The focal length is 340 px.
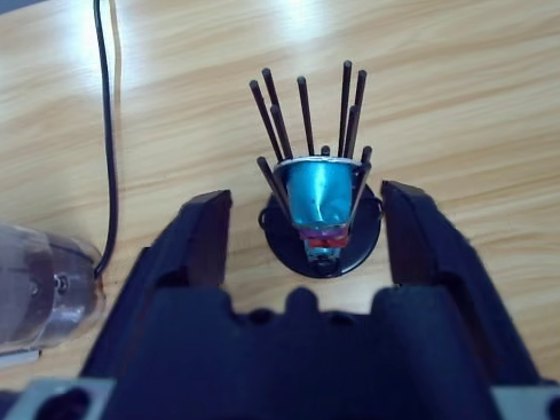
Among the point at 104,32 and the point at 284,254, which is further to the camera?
the point at 104,32

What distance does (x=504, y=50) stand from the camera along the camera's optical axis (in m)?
0.348

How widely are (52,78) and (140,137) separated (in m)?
0.141

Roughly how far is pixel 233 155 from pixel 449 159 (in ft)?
0.714

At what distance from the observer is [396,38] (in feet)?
1.203

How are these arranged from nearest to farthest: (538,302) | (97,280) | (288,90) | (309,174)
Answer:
(309,174) → (538,302) → (97,280) → (288,90)

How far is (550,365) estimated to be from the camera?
0.892 feet

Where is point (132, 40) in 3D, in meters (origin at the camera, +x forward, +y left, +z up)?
(0.404, 0.171, 0.197)

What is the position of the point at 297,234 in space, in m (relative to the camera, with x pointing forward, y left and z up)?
(0.318, -0.016, -0.023)

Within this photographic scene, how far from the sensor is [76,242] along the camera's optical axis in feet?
1.094

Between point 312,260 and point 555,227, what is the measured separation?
22.9 cm

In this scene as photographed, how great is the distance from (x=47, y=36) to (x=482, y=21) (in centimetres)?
50.8

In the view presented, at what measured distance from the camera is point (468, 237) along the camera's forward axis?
0.307 m

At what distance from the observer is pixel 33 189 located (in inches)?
14.68

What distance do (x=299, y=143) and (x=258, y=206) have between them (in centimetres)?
7.8

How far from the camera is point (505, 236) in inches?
11.90

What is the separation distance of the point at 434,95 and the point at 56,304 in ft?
1.291

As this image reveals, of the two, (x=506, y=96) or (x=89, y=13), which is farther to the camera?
(x=89, y=13)

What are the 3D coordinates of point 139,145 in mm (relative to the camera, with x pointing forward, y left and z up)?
(370, 149, 68)

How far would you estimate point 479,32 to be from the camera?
356 mm

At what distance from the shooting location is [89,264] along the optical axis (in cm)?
32.7

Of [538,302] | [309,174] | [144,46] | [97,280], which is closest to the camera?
[309,174]
